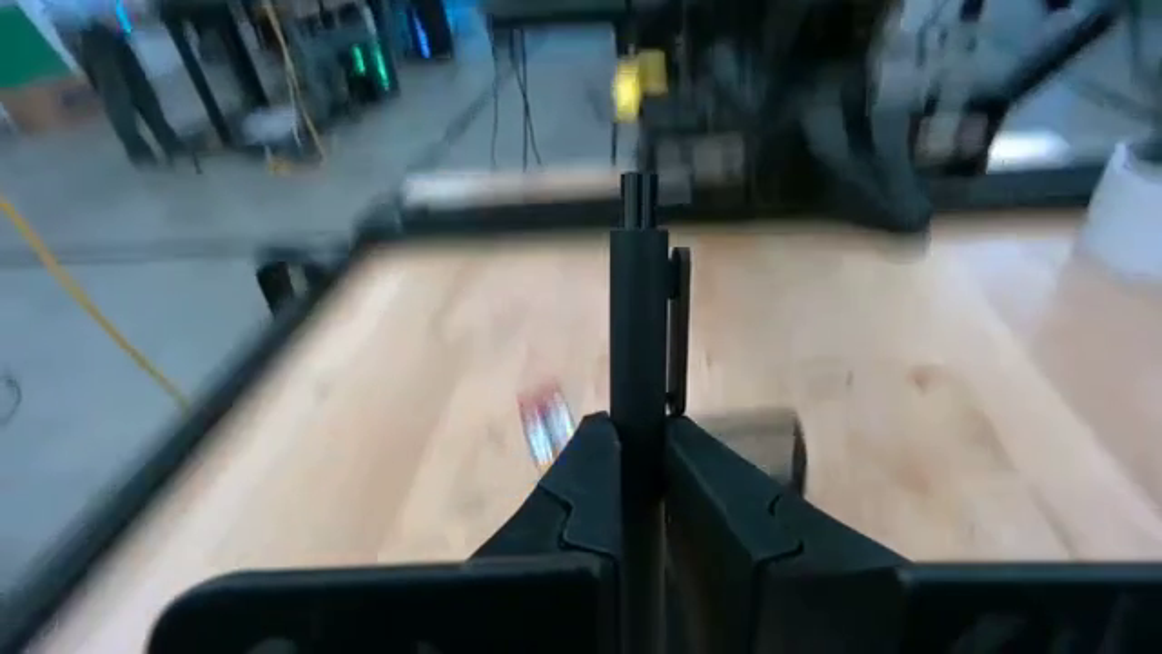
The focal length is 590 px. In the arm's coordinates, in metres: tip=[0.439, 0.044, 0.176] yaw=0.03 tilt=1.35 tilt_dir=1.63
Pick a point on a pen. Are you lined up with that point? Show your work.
Pen: at (636, 347)
Where the gripper would land, going straight down: (640, 435)
Error right in the picture ~ 0.000 m
Error up in the picture ~ 0.000 m
Picture right, in the arm's axes = (cos(yaw), sin(yaw)) = (cos(0.03), sin(0.03)) = (1.000, 0.030)
Picture up, in the arm's axes = (-sin(yaw), cos(yaw)) = (-0.030, 1.000)
Move = error right * picture right + error up * picture up = 0.000 * (1.000, 0.030) + 0.000 * (-0.030, 1.000) = (0.000, 0.000) m
Goal = tip + move = (0.439, 0.044) + (0.000, 0.000) = (0.439, 0.044) m
Distance to move = sqrt(0.000**2 + 0.000**2) = 0.000 m
Lined up (within 0.02 m)? 0.000 < 0.02, so yes
